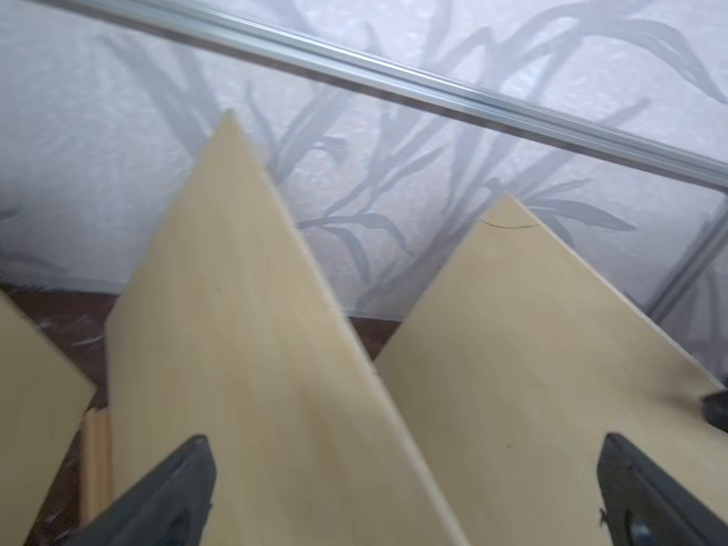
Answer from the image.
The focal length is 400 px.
> Should the hand be moved left or right to match up with the wooden slat seen at (x=523, y=363)?
Right.
> By how much should the gripper move forward to bring its tips level with the wooden slat seen at (x=523, y=363)? Roughly is fine.
23 centimeters.
